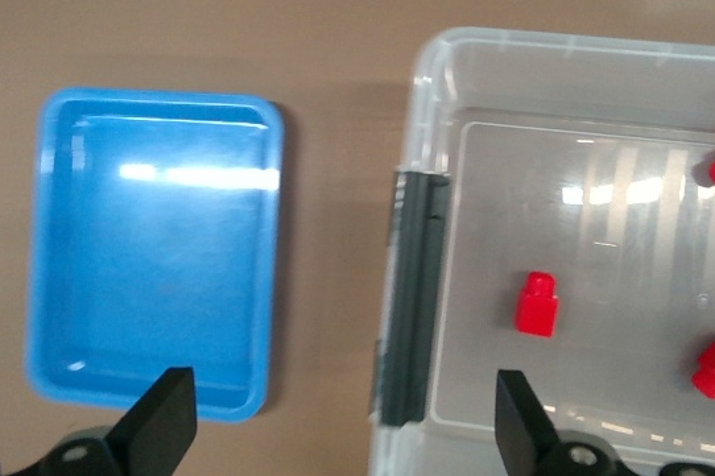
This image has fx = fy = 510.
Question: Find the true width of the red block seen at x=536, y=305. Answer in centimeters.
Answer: 3.7 cm.

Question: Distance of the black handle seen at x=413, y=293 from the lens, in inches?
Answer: 13.8 in.

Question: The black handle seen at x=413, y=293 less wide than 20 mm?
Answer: Nope.

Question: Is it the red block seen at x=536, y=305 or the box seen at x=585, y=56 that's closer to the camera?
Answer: The box.

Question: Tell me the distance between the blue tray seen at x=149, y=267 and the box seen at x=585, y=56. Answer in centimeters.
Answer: 46.7 cm.

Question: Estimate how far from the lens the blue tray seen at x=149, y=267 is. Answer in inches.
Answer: 21.6 in.

